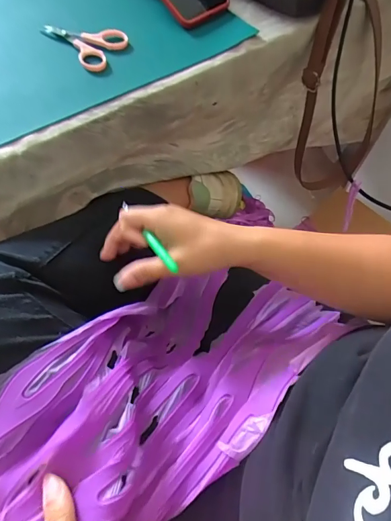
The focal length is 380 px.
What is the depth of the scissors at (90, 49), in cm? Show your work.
Edges: (42, 32), (128, 37)
Actual size parallel to the image plane ≈ 10.4 cm
Size in the image = √((128 − 42)² + (37 − 32)²) = 86 px
Depth = focal length × actual size / size in the image = 380 × 10.4 / 86 = 46.0 cm
